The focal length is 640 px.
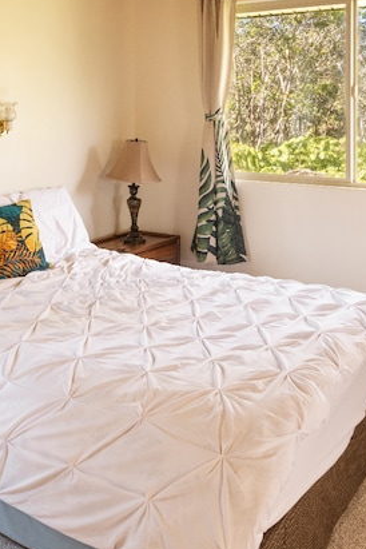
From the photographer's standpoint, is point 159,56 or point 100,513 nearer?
point 100,513

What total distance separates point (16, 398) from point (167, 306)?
0.90 meters

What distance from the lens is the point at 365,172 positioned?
160 inches

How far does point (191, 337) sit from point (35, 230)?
128cm

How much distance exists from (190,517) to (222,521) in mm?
75

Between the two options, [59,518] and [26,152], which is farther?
[26,152]

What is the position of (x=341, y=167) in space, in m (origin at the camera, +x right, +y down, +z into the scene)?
(1.01, -0.70, 4.12)

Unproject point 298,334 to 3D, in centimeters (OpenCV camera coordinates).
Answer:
(40, 19, 238)

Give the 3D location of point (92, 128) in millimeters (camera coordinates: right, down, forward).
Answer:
(-631, -1023, 4361)

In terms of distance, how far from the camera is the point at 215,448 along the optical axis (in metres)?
1.71

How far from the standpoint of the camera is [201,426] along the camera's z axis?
1.76 meters

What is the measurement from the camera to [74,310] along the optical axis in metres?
2.65

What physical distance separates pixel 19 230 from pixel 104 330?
102 centimetres

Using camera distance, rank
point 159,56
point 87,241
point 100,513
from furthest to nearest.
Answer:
point 159,56
point 87,241
point 100,513

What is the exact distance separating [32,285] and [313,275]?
6.63ft

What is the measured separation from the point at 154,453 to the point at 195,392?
0.81ft

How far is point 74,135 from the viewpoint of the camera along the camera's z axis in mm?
4207

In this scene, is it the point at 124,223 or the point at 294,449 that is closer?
the point at 294,449

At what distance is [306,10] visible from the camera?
398cm

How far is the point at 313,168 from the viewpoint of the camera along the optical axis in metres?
4.22

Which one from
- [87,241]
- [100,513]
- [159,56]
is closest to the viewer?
[100,513]

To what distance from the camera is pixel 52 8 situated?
12.6 ft

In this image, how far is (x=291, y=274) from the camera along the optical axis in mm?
4365
